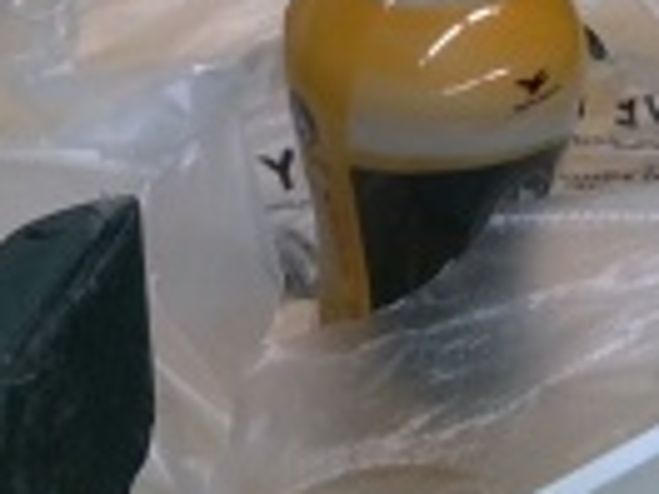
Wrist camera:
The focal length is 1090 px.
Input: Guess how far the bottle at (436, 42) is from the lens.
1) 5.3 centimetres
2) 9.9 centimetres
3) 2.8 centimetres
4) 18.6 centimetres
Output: 4) 18.6 centimetres
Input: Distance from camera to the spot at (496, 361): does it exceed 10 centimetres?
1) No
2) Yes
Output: 2) Yes
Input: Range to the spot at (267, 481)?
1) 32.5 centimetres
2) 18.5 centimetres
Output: 2) 18.5 centimetres
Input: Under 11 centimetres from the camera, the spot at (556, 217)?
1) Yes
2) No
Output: 2) No
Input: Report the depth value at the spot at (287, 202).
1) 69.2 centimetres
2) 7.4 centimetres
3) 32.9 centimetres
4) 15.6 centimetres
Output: 3) 32.9 centimetres
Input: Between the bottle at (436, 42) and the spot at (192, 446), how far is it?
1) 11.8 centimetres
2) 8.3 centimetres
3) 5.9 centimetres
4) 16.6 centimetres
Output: 2) 8.3 centimetres
